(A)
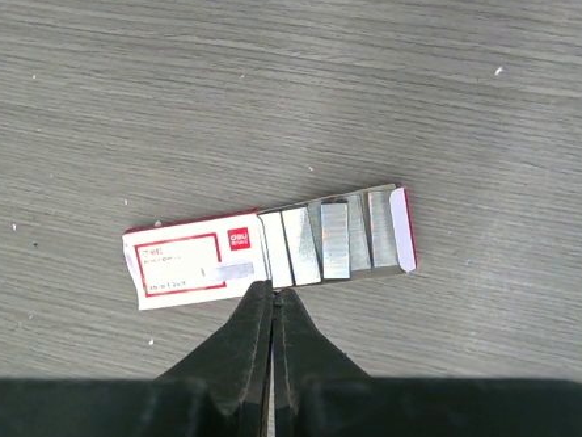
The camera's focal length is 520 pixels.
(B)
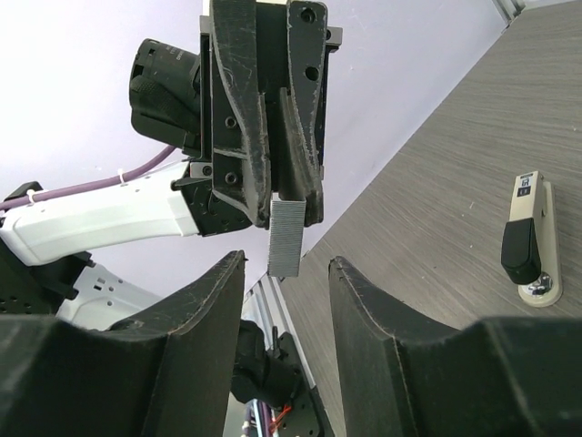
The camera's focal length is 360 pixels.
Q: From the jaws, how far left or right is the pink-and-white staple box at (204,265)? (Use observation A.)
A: Left 34 millimeters.
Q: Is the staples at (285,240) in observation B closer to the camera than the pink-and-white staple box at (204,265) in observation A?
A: Yes.
